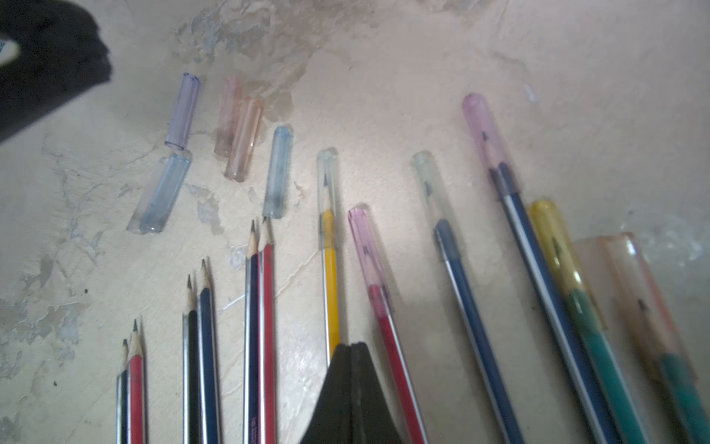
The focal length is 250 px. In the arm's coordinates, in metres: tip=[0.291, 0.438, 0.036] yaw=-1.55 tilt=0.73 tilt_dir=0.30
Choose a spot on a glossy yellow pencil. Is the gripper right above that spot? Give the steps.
Glossy yellow pencil: pixel (326, 158)
Where the gripper would land: (363, 350)
Offset right in the image ≈ -0.019 m
Offset up in the image ≈ 0.089 m
Image right, in the arm's axes = (cos(yaw), sin(yaw)) = (cos(-1.55), sin(-1.55)) = (0.021, -1.000)
Image up, in the arm's axes = (-sin(yaw), cos(yaw)) = (1.000, 0.021)
Move = offset right * image right + offset up * image up = -0.019 * (0.021, -1.000) + 0.089 * (1.000, 0.021) = (0.089, 0.021) m
Goal = tip + move = (0.291, 0.438) + (0.089, 0.021) = (0.380, 0.459) m
Distance to move = sqrt(0.089^2 + 0.021^2) = 0.091 m
Lined up (within 0.02 m)? 0.091 >= 0.02, so no
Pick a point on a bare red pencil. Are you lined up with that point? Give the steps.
Bare red pencil: pixel (137, 383)
Where the gripper would land: (363, 350)
Offset right in the image ≈ -0.128 m
Offset up in the image ≈ -0.022 m
Image right, in the arm's axes = (cos(yaw), sin(yaw)) = (cos(-1.55), sin(-1.55)) = (0.021, -1.000)
Image up, in the arm's axes = (-sin(yaw), cos(yaw)) = (1.000, 0.021)
Move = offset right * image right + offset up * image up = -0.128 * (0.021, -1.000) + (-0.022) * (1.000, 0.021) = (-0.025, 0.128) m
Goal = tip + move = (0.291, 0.438) + (-0.025, 0.128) = (0.266, 0.566) m
Distance to move = sqrt((-0.025)^2 + 0.128^2) = 0.130 m
Lined up (within 0.02 m)? 0.130 >= 0.02, so no
